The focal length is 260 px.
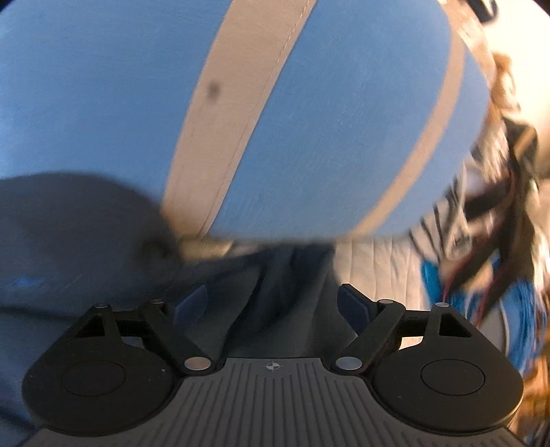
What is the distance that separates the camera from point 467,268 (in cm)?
32.9

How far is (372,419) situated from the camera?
0.040 metres

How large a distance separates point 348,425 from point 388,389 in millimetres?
13

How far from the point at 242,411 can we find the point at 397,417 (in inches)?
1.36

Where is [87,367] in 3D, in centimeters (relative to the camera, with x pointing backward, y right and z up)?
(-4.8, -5.0, -3.8)

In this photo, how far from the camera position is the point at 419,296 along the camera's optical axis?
1.059 feet

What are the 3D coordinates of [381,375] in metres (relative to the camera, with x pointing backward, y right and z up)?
(-0.051, 0.027, -0.036)

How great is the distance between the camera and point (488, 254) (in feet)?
1.055

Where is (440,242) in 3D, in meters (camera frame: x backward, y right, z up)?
(-0.354, 0.277, -0.025)

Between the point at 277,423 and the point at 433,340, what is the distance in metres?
0.051

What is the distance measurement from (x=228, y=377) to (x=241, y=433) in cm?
1.6

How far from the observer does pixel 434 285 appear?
341 mm

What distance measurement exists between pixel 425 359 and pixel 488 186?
1.400ft

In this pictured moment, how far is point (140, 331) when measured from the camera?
7.8 centimetres

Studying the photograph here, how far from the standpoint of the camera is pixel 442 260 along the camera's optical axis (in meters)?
0.351

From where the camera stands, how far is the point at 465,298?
1.019ft

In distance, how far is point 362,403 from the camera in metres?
0.045
